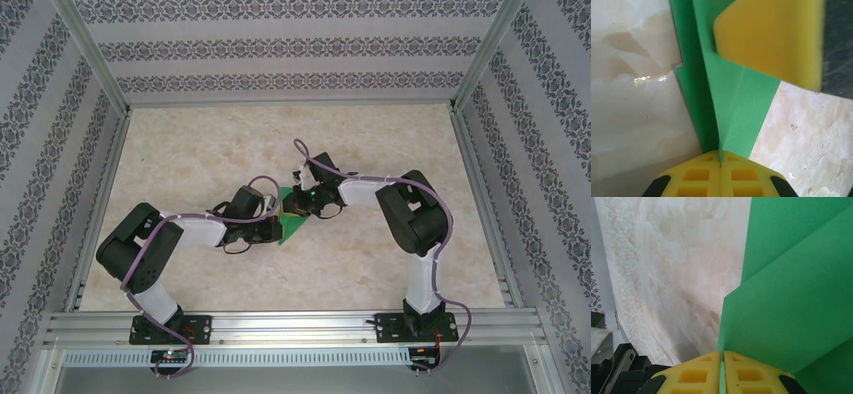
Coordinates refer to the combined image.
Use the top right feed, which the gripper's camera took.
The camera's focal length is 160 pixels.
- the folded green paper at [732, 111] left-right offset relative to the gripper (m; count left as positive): -0.007
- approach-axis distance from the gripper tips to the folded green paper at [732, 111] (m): 0.012
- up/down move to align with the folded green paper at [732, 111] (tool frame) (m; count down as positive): -0.025
